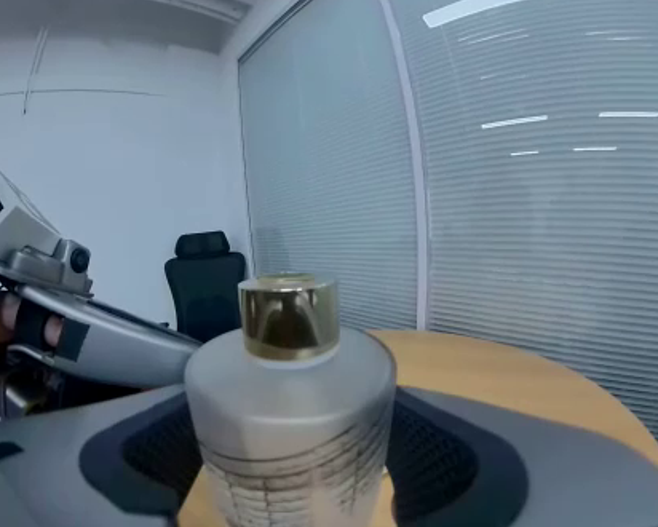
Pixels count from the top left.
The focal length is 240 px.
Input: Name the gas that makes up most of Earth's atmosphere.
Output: Nitrogen.
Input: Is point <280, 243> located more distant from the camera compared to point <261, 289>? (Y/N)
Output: Y
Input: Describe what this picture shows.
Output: A gripper's two grey jaws with dark textured pads are around a frosted bottle with a shiny gold cap at a round wooden-looking table, with a black office chair and blind-covered glass panels behind.
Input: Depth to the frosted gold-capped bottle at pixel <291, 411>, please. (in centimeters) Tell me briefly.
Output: Somewhere near 5.3 cm.
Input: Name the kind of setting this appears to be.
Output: An office or meeting room.
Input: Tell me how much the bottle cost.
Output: Can't tell from the photo.
